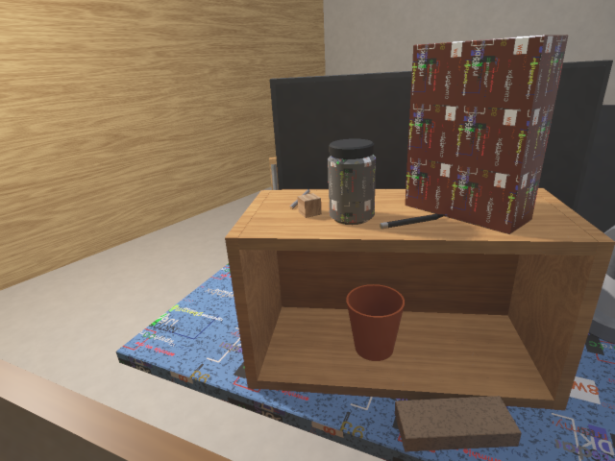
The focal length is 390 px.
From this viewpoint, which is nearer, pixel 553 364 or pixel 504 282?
pixel 553 364

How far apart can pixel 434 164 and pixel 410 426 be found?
0.341 metres

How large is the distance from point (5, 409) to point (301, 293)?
53.8cm

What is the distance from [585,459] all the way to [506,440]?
0.091 m

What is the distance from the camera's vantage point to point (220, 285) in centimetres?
88.6

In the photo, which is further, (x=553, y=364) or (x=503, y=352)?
(x=503, y=352)

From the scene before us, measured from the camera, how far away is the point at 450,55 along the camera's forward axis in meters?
0.452

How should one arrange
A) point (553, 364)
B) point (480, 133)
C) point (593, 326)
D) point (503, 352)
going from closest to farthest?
1. point (480, 133)
2. point (553, 364)
3. point (503, 352)
4. point (593, 326)

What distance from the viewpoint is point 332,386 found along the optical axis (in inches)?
22.72

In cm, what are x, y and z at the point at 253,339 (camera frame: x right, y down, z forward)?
(-8.0, 16.0, 56.9)

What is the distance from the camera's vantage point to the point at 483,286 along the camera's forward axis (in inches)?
27.13

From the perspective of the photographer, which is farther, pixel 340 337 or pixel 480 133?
pixel 340 337

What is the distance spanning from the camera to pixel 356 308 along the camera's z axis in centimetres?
64.5

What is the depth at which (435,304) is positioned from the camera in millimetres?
718

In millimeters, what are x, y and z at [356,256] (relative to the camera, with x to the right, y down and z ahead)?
(89, 48, 699)

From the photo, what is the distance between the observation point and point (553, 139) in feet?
2.311

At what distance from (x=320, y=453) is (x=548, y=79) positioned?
54.28 inches

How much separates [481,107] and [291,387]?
0.465 m

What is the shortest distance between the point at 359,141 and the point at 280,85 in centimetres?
25.0

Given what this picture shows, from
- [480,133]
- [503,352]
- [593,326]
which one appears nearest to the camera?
[480,133]

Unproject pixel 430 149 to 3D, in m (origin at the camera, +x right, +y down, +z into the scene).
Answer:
(0.162, -0.107, 0.509)

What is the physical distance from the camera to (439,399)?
534mm

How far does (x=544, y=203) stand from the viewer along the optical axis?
1.808ft
